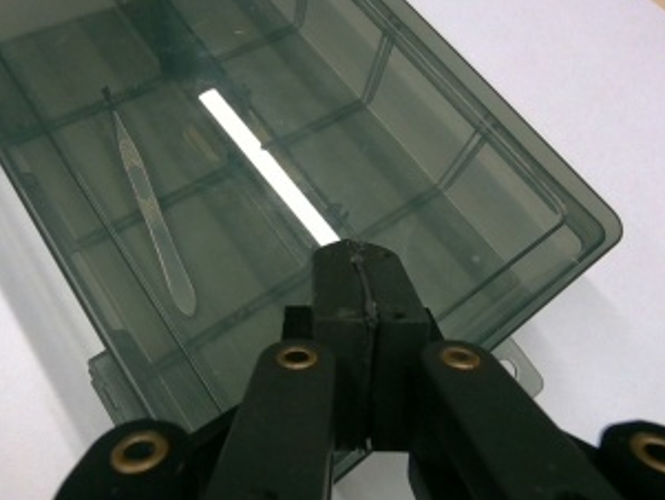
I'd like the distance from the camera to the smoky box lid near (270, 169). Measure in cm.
about 17.9 centimetres

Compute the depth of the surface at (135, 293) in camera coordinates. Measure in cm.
about 15.0 centimetres

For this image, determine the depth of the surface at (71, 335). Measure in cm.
about 14.1 centimetres

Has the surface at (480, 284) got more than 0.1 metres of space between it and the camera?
yep

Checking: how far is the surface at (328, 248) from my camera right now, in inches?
about 4.5 inches

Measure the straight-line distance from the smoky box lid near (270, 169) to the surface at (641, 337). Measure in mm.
about 150 millimetres

